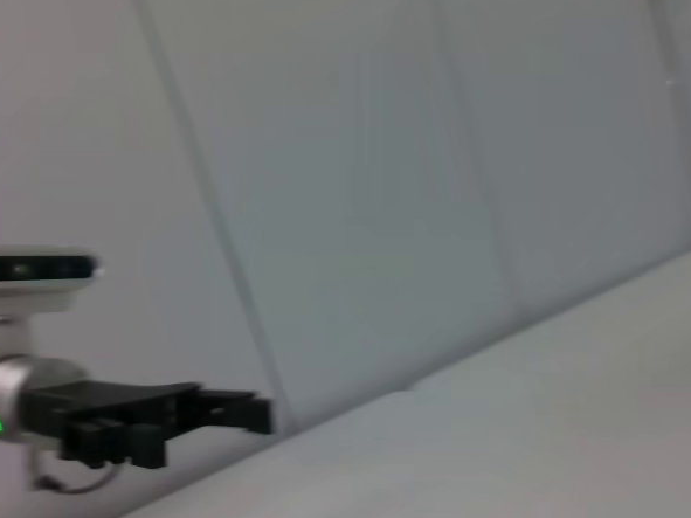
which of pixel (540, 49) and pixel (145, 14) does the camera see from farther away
Pixel (540, 49)
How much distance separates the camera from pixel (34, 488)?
78 cm
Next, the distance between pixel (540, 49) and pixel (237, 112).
46 cm
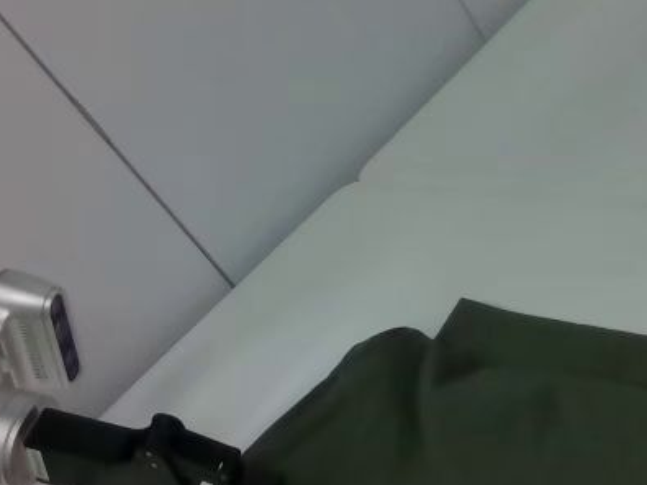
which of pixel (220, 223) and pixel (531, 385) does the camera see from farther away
Pixel (220, 223)
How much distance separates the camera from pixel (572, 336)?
57 cm
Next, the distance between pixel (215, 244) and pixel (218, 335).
11 cm
